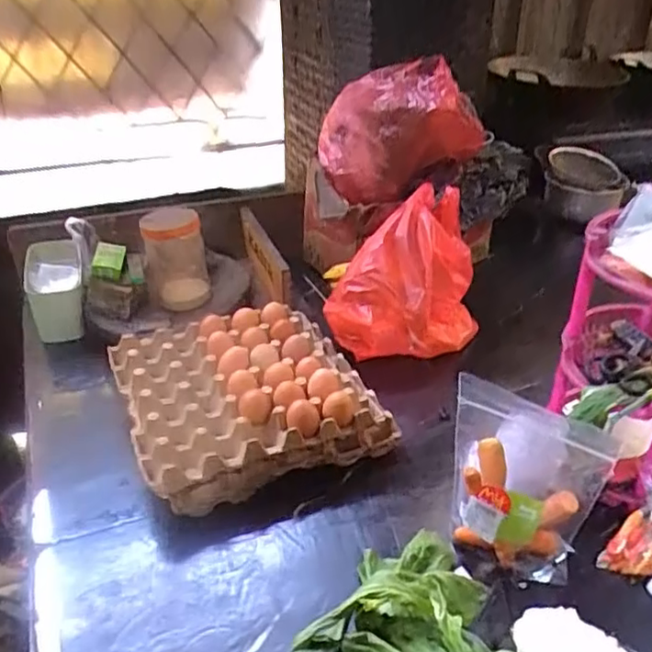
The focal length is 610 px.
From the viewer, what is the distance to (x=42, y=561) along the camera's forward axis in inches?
27.11

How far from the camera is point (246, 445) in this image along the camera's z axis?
0.733 metres

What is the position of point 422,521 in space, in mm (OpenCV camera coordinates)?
(115, 232, 732)

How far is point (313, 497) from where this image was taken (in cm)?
76.3

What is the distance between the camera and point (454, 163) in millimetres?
1146

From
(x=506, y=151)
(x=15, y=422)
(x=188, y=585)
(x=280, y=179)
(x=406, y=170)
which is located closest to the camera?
(x=188, y=585)

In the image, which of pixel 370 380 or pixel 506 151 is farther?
pixel 506 151

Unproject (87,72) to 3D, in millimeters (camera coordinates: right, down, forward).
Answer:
(-745, -794, 1923)

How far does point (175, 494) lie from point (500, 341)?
0.632m

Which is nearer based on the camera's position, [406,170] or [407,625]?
[407,625]

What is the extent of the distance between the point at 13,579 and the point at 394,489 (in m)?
0.670

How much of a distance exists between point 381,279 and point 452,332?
0.483 ft

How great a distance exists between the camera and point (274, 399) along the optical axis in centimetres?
81.2

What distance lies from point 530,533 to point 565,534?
4.7 cm

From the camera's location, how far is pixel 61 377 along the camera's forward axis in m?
0.991

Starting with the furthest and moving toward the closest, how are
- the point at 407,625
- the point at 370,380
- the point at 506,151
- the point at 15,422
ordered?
1. the point at 15,422
2. the point at 506,151
3. the point at 370,380
4. the point at 407,625

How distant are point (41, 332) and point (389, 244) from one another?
0.604 metres

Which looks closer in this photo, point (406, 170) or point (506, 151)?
point (406, 170)

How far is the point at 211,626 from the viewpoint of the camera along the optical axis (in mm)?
619

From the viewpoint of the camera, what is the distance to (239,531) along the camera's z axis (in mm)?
723

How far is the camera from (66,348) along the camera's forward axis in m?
1.035

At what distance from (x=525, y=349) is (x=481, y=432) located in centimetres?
43.6

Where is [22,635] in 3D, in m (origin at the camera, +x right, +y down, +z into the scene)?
(-0.709, 0.724, 1.437)
